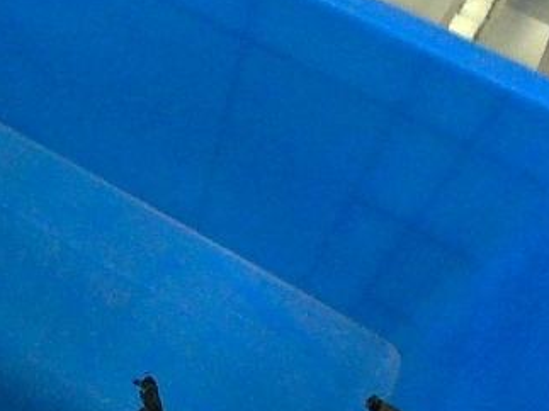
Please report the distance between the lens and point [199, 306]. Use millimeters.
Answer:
In camera coordinates, point [199, 306] has a depth of 335 mm.
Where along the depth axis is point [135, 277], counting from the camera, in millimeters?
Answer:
The range from the camera to point [135, 277] is 337 mm.
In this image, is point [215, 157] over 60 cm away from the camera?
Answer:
no
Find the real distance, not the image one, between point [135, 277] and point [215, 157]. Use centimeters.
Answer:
The direct distance between point [135, 277] and point [215, 157] works out to 7.5 cm.
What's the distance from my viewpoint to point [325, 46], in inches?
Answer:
The depth of point [325, 46] is 10.1 in.
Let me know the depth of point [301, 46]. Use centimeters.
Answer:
The estimated depth of point [301, 46] from the camera is 25.9 cm.
